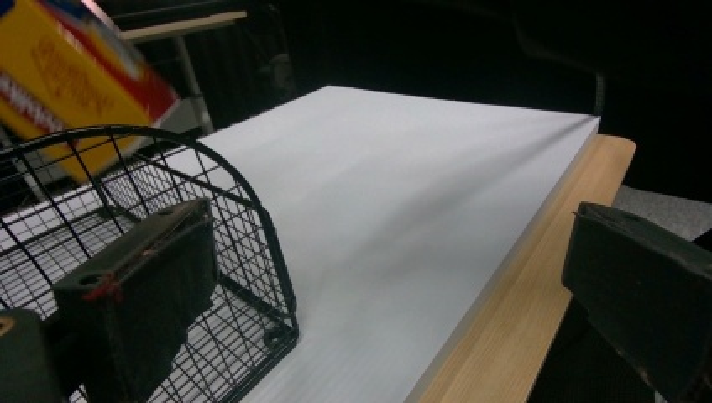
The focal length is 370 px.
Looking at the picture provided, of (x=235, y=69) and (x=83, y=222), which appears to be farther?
(x=235, y=69)

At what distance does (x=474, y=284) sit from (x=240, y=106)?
200.8 cm

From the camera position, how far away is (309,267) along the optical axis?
298 millimetres

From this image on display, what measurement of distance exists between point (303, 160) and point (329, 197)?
0.108 meters

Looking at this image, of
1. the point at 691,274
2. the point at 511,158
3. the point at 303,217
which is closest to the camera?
the point at 691,274

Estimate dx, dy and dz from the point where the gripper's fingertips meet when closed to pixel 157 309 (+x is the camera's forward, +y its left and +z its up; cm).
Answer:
(-4.5, 4.7, -1.3)

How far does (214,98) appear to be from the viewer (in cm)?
194.3

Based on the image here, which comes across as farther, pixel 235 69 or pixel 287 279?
pixel 235 69

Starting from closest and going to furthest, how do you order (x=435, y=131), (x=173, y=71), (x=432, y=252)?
(x=432, y=252)
(x=435, y=131)
(x=173, y=71)

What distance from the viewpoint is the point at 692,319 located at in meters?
0.061

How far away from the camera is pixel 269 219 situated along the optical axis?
192 millimetres

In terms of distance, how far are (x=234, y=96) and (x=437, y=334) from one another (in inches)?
79.56

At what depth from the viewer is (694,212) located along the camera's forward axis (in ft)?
4.102

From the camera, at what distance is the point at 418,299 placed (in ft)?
0.844

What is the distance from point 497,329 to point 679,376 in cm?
20.4

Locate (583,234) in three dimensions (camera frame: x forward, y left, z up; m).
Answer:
(0.081, -0.051, -0.007)

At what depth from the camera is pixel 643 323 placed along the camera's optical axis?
6.8cm

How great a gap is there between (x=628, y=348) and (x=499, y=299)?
0.702ft

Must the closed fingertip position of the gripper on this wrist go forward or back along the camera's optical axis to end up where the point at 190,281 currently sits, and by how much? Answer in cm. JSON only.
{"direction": "back", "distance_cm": 3.5}

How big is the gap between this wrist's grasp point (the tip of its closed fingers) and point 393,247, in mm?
199

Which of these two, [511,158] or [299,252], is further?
[511,158]

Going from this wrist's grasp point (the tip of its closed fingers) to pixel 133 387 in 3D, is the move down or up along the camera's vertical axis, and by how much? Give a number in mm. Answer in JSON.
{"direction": "down", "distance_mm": 24}

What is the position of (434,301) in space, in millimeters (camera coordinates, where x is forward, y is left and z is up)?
(255, -54, -70)

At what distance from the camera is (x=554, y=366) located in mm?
230

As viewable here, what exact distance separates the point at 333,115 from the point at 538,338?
0.467 metres

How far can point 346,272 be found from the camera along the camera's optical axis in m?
0.288

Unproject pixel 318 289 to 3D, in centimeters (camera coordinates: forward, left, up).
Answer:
(27.6, 2.9, -6.6)
